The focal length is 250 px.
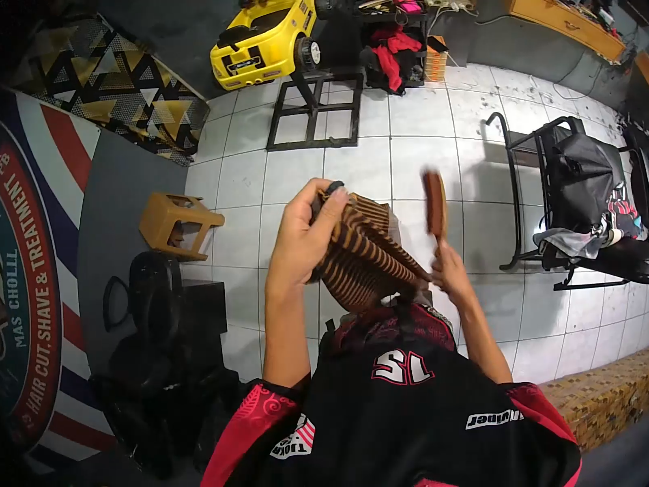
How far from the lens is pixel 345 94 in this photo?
142.4 cm

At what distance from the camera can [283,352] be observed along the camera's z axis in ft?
0.94

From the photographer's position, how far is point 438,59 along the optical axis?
1.06m

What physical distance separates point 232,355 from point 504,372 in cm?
169.6

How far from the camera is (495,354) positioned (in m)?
0.33

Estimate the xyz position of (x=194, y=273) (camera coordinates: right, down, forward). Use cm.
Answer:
(-98.1, 21.7, 167.8)

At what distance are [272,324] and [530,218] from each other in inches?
57.29

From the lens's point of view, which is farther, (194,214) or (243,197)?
(243,197)

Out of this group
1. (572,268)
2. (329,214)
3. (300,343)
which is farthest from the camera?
(572,268)

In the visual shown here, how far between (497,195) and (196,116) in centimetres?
226.1

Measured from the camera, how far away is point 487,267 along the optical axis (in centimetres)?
112.9

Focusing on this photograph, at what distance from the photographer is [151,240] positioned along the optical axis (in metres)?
1.21

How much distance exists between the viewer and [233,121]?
1735 millimetres

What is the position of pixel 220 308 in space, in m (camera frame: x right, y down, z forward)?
(-0.692, 0.425, 1.511)

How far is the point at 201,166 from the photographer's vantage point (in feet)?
5.79

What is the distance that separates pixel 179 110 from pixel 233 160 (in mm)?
699

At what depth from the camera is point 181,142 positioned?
166.6 centimetres

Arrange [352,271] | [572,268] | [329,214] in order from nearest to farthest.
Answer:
[329,214] < [352,271] < [572,268]

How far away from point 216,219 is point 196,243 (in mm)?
211

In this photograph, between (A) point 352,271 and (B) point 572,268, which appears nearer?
(A) point 352,271

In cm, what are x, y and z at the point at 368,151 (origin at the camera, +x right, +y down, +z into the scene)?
(24.7, -53.6, 136.5)

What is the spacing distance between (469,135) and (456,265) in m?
1.20
